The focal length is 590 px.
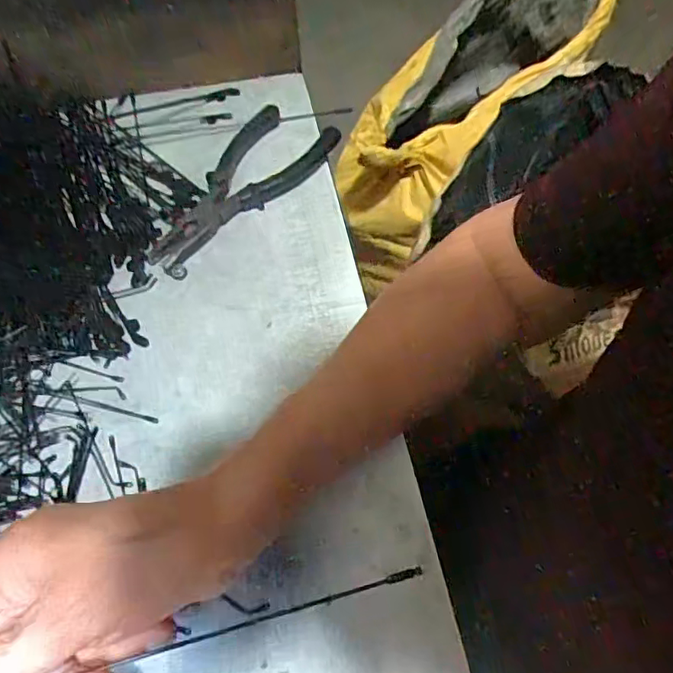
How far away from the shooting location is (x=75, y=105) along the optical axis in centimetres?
52.3

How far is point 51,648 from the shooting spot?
0.21 m

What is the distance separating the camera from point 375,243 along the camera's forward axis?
96.2 cm

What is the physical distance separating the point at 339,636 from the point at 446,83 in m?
0.93

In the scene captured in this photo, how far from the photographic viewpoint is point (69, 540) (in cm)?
21.3

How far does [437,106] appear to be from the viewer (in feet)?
3.43

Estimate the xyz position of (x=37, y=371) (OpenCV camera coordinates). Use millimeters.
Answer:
(-191, 23, 377)

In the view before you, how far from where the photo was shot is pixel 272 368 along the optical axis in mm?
377

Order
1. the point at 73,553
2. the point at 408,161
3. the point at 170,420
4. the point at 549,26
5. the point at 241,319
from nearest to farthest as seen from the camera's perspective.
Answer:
the point at 73,553, the point at 170,420, the point at 241,319, the point at 408,161, the point at 549,26

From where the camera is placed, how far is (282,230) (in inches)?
17.61

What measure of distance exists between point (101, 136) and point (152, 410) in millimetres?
274

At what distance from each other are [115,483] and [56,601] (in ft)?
0.43

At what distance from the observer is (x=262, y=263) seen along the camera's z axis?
428 mm

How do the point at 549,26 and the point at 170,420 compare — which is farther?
the point at 549,26

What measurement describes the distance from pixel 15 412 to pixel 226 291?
15.0 cm

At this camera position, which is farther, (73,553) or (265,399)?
(265,399)

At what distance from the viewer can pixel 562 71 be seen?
0.72 m

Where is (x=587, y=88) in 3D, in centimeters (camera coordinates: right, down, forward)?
(30.5, -30.1, 71.9)

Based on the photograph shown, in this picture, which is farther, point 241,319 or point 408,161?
point 408,161

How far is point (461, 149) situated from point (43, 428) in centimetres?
69.8

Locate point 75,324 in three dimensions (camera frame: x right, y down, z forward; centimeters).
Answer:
(-17.4, -0.8, 39.4)

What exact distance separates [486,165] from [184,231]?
0.44 metres

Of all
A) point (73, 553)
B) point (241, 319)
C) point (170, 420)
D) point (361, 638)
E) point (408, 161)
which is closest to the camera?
point (73, 553)
